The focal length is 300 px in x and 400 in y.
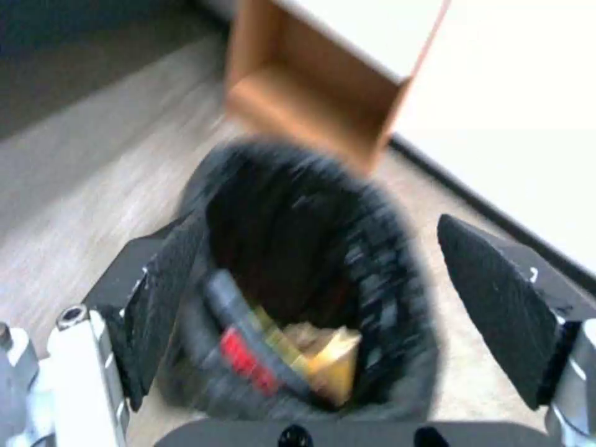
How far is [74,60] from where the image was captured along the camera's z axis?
66.7 cm

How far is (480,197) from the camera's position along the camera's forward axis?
93.1cm

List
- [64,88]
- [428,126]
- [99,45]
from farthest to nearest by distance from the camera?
1. [428,126]
2. [99,45]
3. [64,88]

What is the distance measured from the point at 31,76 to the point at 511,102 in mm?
1103

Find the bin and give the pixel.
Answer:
(385, 280)

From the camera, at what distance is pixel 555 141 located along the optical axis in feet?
2.598

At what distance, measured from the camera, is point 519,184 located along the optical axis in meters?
0.872

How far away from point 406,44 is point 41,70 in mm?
729

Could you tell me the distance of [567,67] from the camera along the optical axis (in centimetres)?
71.9

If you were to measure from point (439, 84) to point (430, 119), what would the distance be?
7.8cm

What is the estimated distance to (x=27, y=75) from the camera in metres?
0.599

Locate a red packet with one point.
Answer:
(248, 364)

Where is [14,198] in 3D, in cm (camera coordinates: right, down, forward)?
(-46.3, -2.9, 49.5)

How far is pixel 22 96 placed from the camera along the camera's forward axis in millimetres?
579

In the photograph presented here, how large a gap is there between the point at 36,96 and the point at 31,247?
0.890 ft

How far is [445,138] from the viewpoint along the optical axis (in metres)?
0.890

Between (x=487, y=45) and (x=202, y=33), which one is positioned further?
(x=202, y=33)

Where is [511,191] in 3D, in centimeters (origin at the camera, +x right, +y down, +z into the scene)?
(62.8, -6.7, 88.9)

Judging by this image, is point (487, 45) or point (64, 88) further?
point (487, 45)

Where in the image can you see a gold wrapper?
(333,360)
